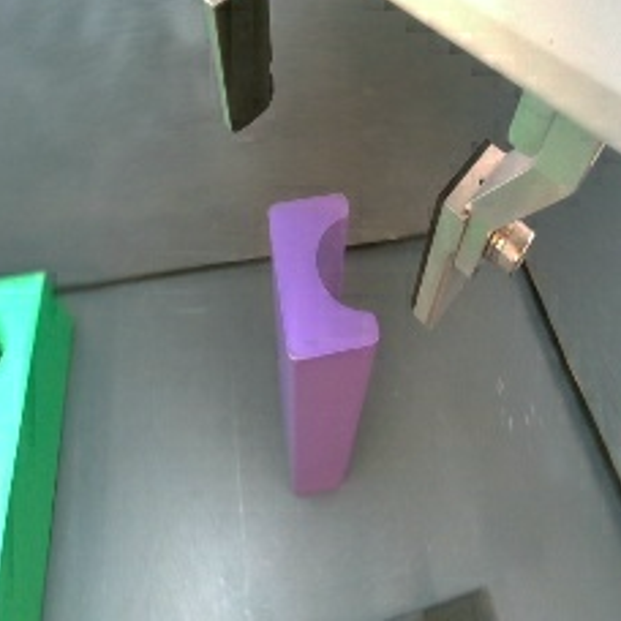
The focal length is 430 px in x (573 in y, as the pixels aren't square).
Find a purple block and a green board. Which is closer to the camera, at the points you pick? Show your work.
Purple block: pixel (328, 349), depth ≈ 15.9 cm
Green board: pixel (20, 330), depth ≈ 27.0 cm
Depths: 15.9 < 27.0
Closer to the camera: purple block
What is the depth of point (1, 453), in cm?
23.6
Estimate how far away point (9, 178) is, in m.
0.317
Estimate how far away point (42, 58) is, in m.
0.306
